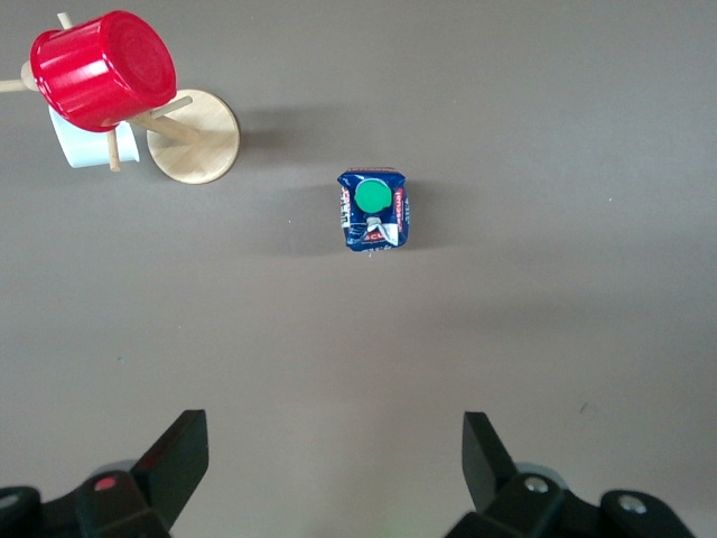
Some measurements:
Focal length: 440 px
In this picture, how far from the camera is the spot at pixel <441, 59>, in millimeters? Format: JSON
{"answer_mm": 577}
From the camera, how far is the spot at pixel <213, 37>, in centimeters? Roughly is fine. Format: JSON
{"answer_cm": 58}
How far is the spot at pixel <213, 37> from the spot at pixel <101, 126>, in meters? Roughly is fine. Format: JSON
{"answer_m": 0.31}
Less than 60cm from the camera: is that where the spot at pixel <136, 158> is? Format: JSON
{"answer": true}
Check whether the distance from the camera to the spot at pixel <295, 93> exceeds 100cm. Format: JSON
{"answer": false}
